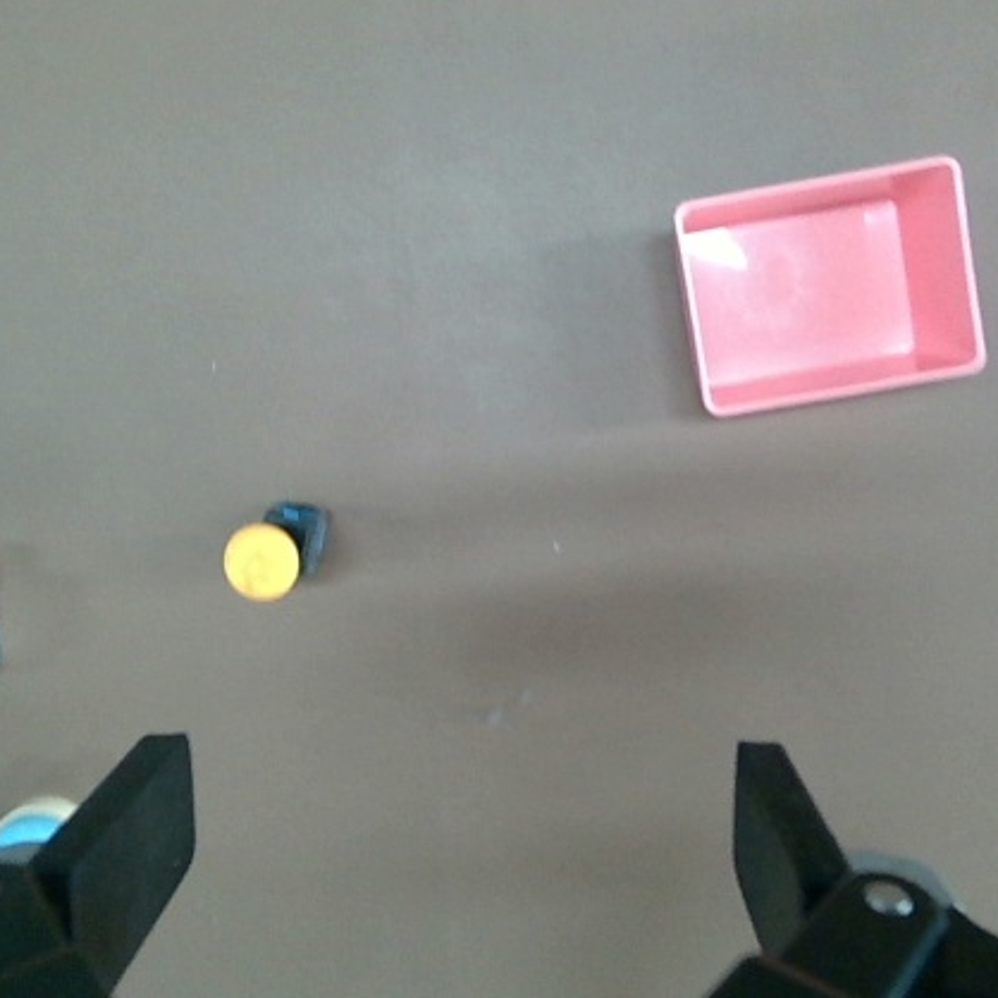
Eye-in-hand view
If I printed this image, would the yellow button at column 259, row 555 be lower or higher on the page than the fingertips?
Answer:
Higher.
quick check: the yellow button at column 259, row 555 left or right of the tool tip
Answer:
Left.
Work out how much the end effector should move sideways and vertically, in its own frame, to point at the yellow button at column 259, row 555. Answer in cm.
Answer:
Left by 12 cm / down by 4 cm.
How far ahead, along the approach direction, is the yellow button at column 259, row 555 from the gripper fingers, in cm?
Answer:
29 cm.
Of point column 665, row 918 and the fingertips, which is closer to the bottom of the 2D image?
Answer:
Point column 665, row 918.
